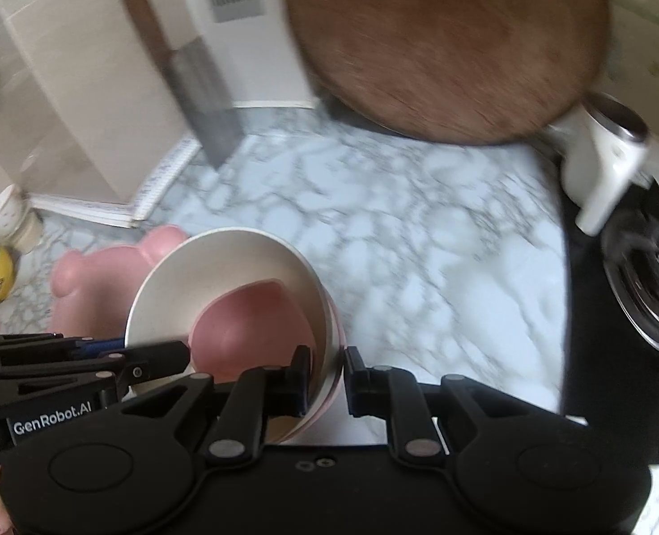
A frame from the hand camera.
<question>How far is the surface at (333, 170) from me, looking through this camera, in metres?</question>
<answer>0.43</answer>
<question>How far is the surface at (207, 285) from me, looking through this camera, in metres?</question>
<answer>0.16</answer>
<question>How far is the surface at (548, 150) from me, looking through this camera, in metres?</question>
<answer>0.40</answer>
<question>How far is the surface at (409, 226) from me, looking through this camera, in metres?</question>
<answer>0.36</answer>
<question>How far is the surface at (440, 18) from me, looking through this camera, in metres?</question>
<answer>0.27</answer>
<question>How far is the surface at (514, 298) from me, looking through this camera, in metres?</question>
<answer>0.30</answer>
